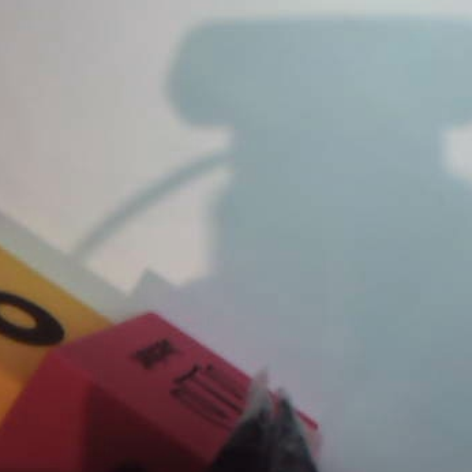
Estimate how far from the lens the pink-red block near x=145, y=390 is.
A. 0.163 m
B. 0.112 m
B
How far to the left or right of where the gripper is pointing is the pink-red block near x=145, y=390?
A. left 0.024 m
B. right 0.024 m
A
